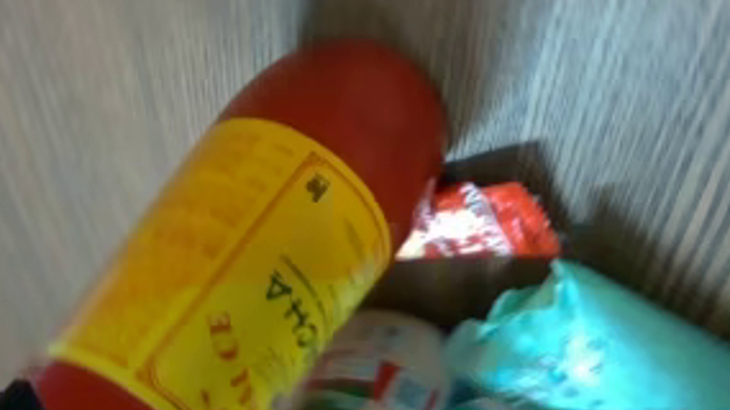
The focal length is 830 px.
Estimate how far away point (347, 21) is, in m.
0.24
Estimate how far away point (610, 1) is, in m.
0.20
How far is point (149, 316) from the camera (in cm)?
16.8
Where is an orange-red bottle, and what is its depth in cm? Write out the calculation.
Position in the image: (270, 231)
Endpoints: (144, 217), (318, 349)
Size in the image = √((318 - 144)² + (349 - 217)²) = 218 px
Actual size ≈ 5.0 cm
Distance from the camera = focal length · actual size / size in the image = 830 · 5.0 / 218 = 19.0 cm
